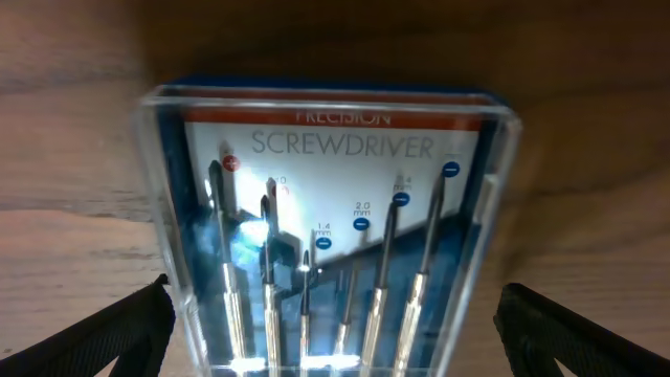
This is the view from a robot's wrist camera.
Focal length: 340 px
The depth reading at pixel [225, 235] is 0.085 m.
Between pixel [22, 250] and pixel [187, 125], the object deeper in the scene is pixel [22, 250].
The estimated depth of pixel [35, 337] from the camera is 0.116 m.
